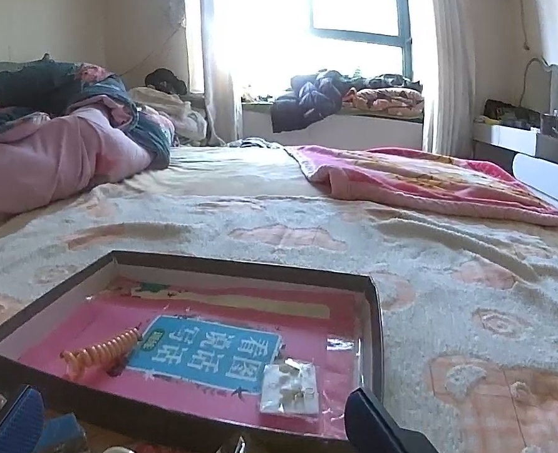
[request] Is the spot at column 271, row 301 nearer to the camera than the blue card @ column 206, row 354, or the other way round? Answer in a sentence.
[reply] The blue card @ column 206, row 354 is closer.
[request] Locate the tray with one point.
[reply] column 134, row 407
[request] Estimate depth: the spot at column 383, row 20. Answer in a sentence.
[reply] That's 123.4 inches.
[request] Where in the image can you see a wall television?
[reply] I can't spot any wall television.
